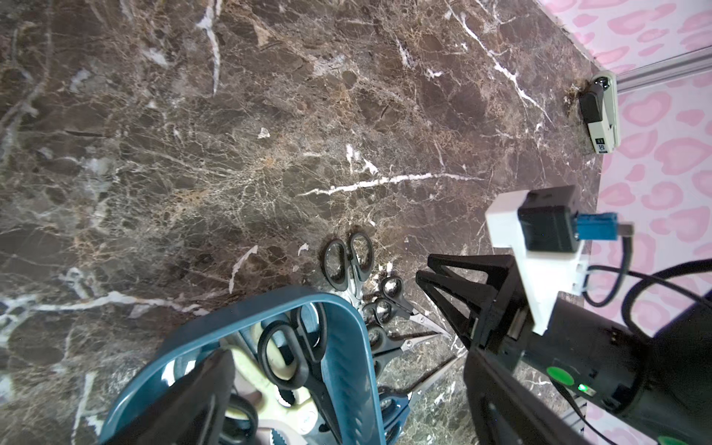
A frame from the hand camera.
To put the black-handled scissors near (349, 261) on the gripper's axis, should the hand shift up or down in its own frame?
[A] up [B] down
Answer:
B
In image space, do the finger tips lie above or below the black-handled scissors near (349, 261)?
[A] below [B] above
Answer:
A
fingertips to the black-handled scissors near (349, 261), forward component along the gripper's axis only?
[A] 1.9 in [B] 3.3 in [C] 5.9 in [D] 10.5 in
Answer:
C
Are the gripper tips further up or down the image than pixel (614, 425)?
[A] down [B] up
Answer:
B
